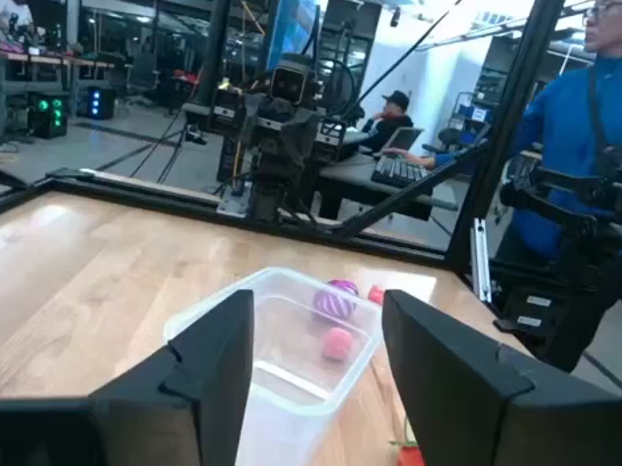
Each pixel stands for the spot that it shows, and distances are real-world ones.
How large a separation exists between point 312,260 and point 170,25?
13.767 feet

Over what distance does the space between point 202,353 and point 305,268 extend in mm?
571

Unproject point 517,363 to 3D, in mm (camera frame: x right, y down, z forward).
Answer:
(32, 20, 69)

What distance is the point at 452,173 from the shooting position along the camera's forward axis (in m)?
0.766

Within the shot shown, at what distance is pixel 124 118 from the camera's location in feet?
13.471

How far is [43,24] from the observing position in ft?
11.687

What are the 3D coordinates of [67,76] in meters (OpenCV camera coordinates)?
(-2.244, -1.442, 3.803)

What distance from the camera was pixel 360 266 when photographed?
2.324 feet

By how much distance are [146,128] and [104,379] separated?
4.028 metres

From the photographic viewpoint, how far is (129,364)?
0.348m

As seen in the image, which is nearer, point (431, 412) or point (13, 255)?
point (431, 412)

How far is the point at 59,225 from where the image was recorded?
1.862 feet

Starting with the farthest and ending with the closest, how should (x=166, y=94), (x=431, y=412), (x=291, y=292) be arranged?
(x=166, y=94) → (x=291, y=292) → (x=431, y=412)

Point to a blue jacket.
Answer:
[612, 121]

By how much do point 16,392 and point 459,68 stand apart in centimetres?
363.8

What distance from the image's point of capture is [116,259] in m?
0.518

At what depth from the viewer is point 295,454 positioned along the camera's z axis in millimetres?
262

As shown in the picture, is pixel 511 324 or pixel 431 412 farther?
pixel 511 324
